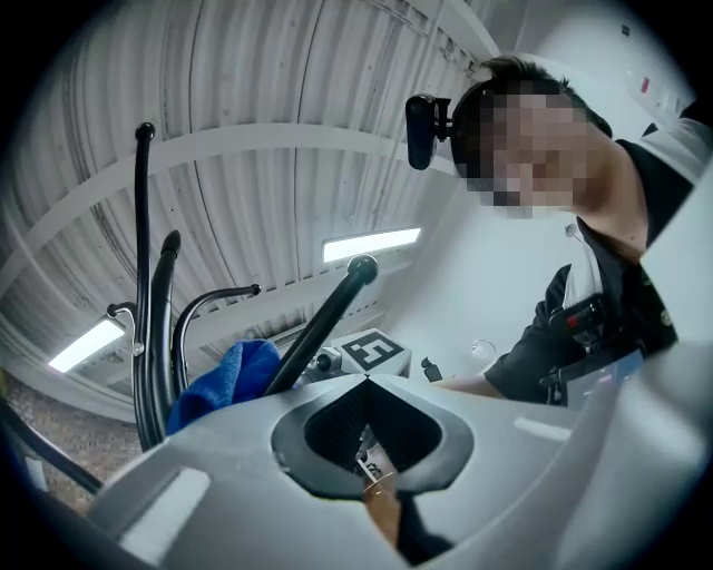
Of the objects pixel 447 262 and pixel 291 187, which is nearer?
pixel 291 187

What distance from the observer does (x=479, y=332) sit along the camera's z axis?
8.010 ft

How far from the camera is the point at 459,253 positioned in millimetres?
2309

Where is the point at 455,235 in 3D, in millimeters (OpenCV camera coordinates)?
(1365, -839, 2260)

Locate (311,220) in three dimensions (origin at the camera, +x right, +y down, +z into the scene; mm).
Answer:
(-542, -738, 1635)

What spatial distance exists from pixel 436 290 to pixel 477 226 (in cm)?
129.7

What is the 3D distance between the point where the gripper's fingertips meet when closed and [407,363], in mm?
63

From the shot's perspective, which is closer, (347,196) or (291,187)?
(291,187)

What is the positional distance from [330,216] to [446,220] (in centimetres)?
171.3

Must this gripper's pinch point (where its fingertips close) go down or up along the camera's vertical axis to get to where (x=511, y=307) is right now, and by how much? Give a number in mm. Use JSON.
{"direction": "down", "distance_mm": 176}

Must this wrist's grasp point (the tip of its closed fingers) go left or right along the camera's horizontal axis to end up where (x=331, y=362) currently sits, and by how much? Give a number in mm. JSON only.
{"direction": "left", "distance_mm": 40}

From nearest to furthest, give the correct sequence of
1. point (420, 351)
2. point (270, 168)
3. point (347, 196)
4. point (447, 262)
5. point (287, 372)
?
point (287, 372) < point (270, 168) < point (347, 196) < point (447, 262) < point (420, 351)

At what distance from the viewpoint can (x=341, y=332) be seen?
3.81 metres

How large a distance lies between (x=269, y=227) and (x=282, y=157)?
0.64 meters

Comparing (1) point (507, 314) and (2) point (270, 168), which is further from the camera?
(1) point (507, 314)

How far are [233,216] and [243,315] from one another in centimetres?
111.6

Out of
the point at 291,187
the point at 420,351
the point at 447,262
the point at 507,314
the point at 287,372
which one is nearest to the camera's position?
the point at 287,372

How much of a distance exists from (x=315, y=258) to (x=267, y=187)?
40.86 inches

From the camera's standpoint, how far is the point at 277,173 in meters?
1.10

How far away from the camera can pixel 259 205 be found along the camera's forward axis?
3.937ft

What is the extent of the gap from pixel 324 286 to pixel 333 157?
152.7 centimetres

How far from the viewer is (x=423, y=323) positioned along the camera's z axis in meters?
3.44

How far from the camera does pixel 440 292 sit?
2.84m

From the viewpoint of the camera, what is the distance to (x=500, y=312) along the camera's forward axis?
2.07m

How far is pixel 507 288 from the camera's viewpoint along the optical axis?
74.87 inches

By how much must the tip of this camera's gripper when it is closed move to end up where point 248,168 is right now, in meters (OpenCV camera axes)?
(-0.861, -0.973, 0.835)

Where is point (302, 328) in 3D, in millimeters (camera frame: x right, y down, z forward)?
(-994, 613, 2618)
